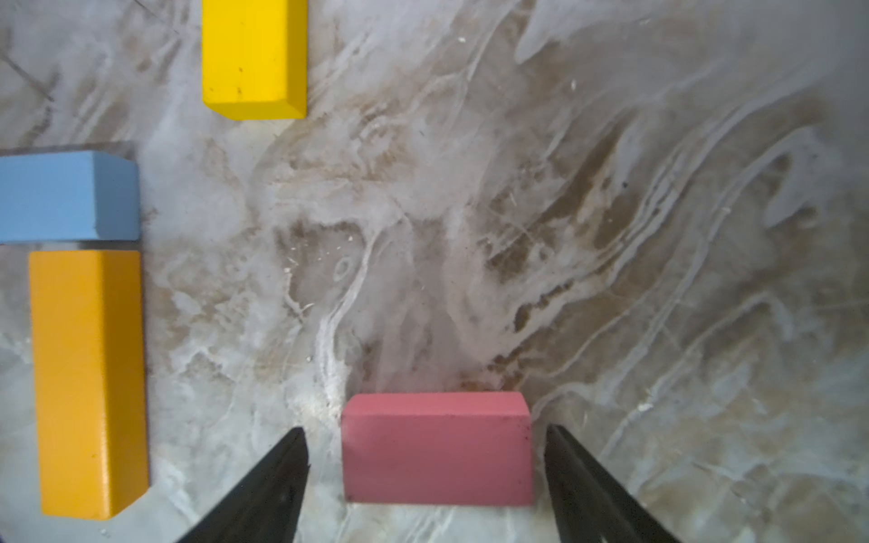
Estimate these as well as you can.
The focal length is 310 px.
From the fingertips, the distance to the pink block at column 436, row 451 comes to 0.3 cm.
